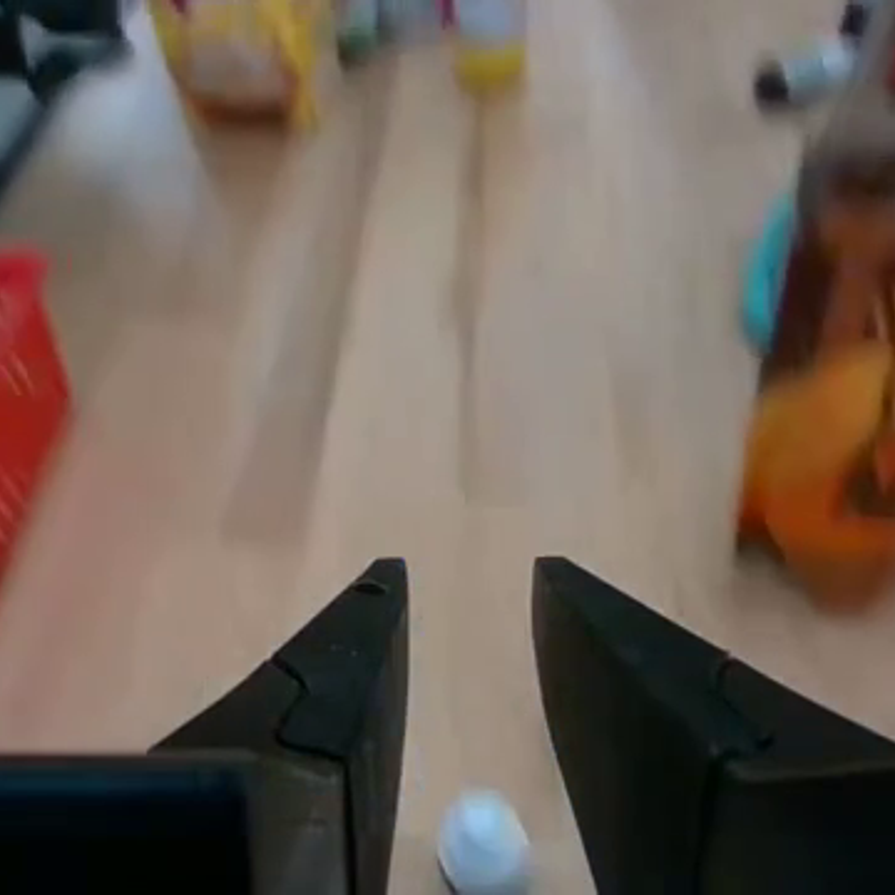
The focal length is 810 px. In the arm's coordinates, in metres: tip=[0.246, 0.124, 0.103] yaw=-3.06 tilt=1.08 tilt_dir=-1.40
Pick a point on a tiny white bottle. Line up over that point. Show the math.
Tiny white bottle: pixel (483, 841)
Where the gripper would land: (510, 822)
Offset right in the image: about -0.004 m
Offset up in the image: about -0.015 m
Image right, in the arm's axes = (cos(yaw), sin(yaw)) = (cos(-3.06), sin(-3.06)) = (-0.997, -0.082)
Image up, in the arm's axes = (-sin(yaw), cos(yaw)) = (0.082, -0.997)
Move = offset right * image right + offset up * image up = -0.004 * (-0.997, -0.082) + (-0.015) * (0.082, -0.997) = (0.003, 0.015) m
Goal = tip + move = (0.246, 0.124) + (0.003, 0.015) = (0.249, 0.139) m
Distance to move = sqrt(0.003^2 + 0.015^2) = 0.015 m
Already lined up (within 0.02 m)? 0.015 < 0.02, so yes
